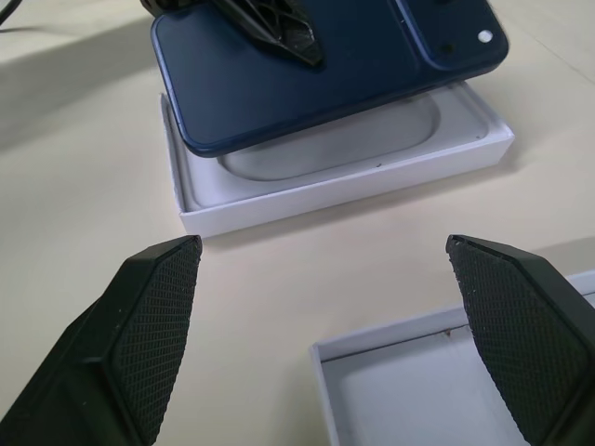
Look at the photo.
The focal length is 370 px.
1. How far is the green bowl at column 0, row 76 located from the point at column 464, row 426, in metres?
not in frame
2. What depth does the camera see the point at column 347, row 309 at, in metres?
0.152 m
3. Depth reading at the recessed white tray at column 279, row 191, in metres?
0.174 m
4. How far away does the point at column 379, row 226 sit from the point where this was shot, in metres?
0.176 m
